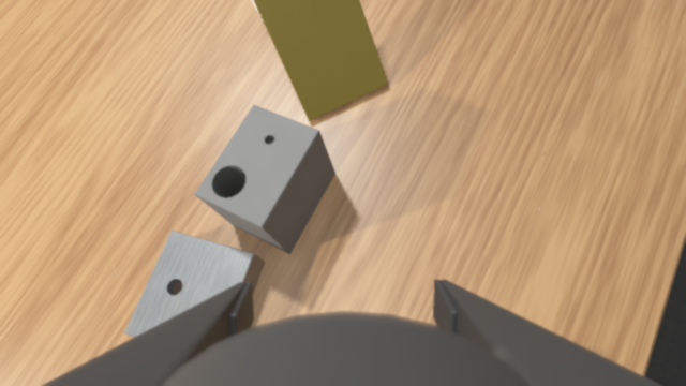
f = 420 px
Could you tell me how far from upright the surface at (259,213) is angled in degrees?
90 deg
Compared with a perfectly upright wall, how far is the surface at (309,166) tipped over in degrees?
0 deg
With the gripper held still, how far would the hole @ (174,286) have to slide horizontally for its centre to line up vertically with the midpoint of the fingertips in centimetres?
13 cm
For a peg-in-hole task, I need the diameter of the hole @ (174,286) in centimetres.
1 cm
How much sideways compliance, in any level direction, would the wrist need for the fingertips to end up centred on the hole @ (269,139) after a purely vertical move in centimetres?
12 cm
